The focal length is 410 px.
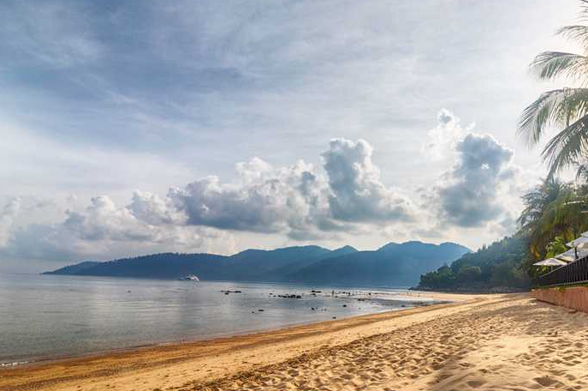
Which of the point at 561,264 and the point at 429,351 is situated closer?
the point at 429,351

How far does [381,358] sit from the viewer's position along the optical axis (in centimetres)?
762

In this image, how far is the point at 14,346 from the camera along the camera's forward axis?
52.8 ft

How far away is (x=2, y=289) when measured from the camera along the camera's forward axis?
64460 mm

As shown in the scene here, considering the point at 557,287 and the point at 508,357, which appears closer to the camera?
the point at 508,357

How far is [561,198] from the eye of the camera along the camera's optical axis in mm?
26211

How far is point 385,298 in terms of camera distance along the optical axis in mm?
61456

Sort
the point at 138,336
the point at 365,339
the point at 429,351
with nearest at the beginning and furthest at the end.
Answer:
the point at 429,351 → the point at 365,339 → the point at 138,336

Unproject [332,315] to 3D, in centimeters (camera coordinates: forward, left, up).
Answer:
(3180, -318, -959)

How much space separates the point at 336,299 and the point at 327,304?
12474 millimetres

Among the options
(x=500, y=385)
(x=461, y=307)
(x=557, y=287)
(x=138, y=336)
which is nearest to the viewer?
(x=500, y=385)

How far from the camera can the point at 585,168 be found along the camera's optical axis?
25.7 metres

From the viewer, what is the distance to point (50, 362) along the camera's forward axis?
42.7ft

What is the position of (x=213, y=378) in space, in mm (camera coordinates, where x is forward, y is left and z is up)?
(7864, 1511, -3541)

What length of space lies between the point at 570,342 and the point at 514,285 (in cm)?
7137

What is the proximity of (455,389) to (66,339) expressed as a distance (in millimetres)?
18114

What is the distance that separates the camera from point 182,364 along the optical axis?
10.5 meters

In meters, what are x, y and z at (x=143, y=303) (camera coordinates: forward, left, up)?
(40.85, 14.26, -10.62)

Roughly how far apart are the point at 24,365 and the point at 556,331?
14.3 meters

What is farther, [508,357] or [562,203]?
[562,203]

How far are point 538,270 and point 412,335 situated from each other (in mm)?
30016

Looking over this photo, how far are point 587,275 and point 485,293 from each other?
64261 mm

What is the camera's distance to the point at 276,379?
683 centimetres
